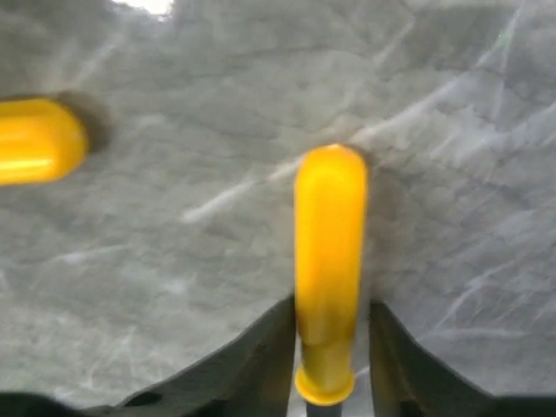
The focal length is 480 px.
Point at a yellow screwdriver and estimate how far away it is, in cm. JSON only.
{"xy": [329, 231], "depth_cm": 11.6}
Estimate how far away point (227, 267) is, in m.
0.144
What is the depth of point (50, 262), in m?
0.147
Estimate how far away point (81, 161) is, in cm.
11.7
